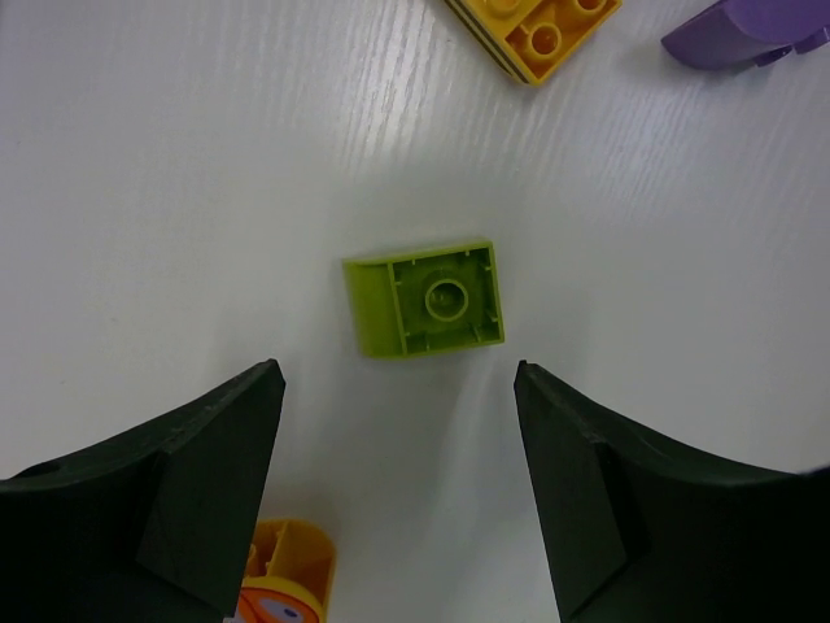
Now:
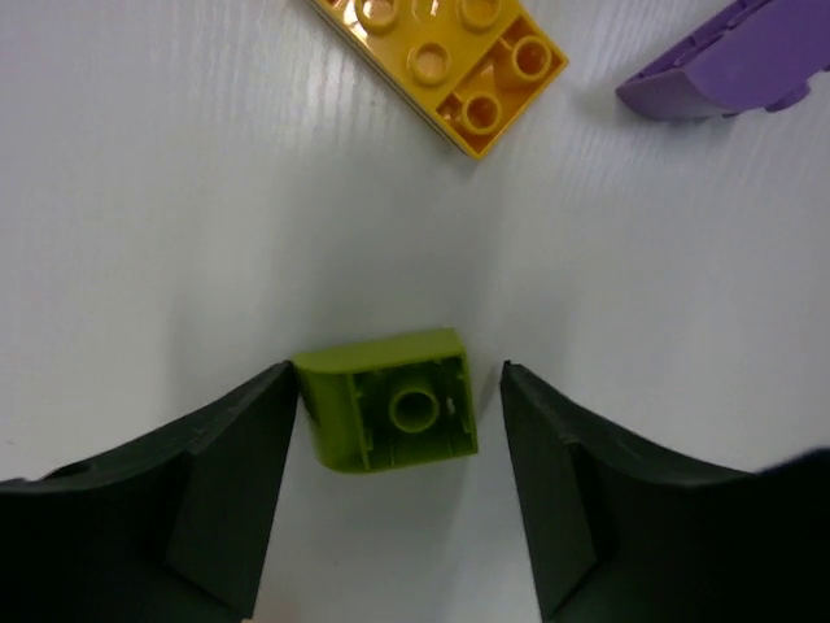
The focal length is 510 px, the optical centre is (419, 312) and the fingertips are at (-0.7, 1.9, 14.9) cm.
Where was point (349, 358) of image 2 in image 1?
[390, 254]
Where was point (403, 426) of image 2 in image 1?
[437, 315]
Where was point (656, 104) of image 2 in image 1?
[697, 49]
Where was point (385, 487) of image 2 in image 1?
[419, 384]
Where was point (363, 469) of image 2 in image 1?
[401, 353]
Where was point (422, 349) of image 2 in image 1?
[455, 244]
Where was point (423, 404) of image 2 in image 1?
[455, 295]
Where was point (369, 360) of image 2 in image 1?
[408, 253]
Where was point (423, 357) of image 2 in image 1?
[455, 249]
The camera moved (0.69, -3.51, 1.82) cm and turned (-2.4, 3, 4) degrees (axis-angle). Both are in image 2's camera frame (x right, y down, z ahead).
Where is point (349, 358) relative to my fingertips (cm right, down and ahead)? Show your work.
Same point in image 1: (390, 254)
Lens distortion: small
With the camera's turn undone = (390, 254) rotated by (2.4, -3, -4) degrees = (358, 235)
Parallax in y = 235 − 358 = -123 px
Pixels from centre = 235 − 312 = -77 px
Depth = (focal length × move down − pixels from centre × move ahead) ÷ parallax = (510 × (-3.51) − (-77) × 1.82) ÷ (-123) = (-1790.1 − (-140.14)) ÷ (-123) = -1649.96 ÷ (-123) = 13.4 cm
Right of the camera = (x − centre x) × depth ÷ focal length = (349 − 419) × 13.4 ÷ 510 = -1.8 cm
Down from the camera = (y − centre y) × depth ÷ focal length = (358 − 312) × 13.4 ÷ 510 = 1.2 cm
Offset = (right, down, depth) − fingertips = (-1.8, 1.2, 13.4) − (-0.7, 1.9, 14.9) = (-1.1, -0.7, -1.5) cm
Would closing now pinch that exact spot? maybe
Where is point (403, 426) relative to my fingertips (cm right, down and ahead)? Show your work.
Same point in image 1: (437, 315)
Lens distortion: small
With the camera's turn undone = (437, 315) rotated by (2.4, -3, -4) degrees = (410, 293)
Parallax in y = 293 − 426 = -133 px
Pixels from centre = 293 − 312 = -19 px
Depth = (focal length × move down − pixels from centre × move ahead) ÷ parallax = (510 × (-3.51) − (-19) × 1.82) ÷ (-133) = (-1790.1 − (-34.58)) ÷ (-133) = -1755.52 ÷ (-133) = 13.2 cm
Right of the camera = (x − centre x) × depth ÷ focal length = (403 − 419) × 13.2 ÷ 510 = -0.4 cm
Down from the camera = (y − centre y) × depth ÷ focal length = (426 − 312) × 13.2 ÷ 510 = 3.0 cm
Offset = (right, down, depth) − fingertips = (-0.4, 3.0, 13.2) − (-0.7, 1.9, 14.9) = (0.3, 1.1, -1.7) cm
Would closing now pinch that exact spot? yes
